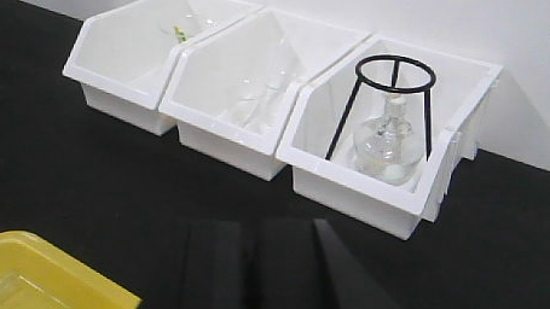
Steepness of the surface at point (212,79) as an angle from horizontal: 84 deg
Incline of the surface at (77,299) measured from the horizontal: 74 deg
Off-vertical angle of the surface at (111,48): 6 deg
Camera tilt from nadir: 55 deg
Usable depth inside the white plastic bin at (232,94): 101 mm
